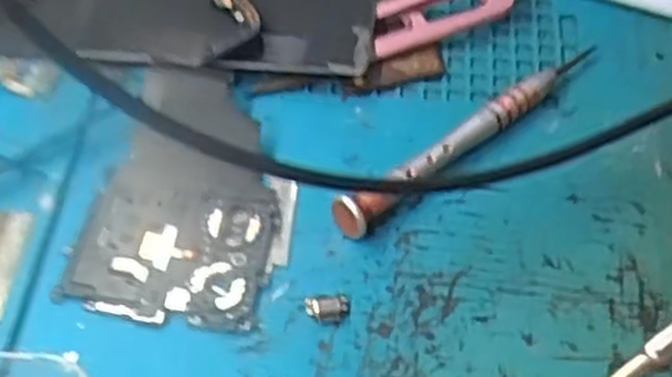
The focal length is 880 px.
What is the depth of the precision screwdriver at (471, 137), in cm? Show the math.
Edges: (342, 234), (590, 47)
Real size across the view: about 10.1 cm
Apparent size = sqrt((590 - 342)^2 + (234 - 47)^2) = 311 px
Depth = focal length * real size / apparent size = 880 * 10.1 / 311 = 28.6 cm
